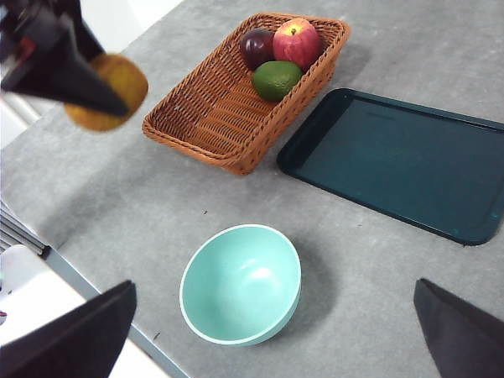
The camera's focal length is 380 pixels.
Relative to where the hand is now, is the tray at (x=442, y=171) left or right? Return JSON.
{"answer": "right"}
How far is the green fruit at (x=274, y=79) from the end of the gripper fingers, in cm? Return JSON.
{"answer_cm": 43.6}
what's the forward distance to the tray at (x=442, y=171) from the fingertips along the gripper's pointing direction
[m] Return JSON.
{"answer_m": 0.300}
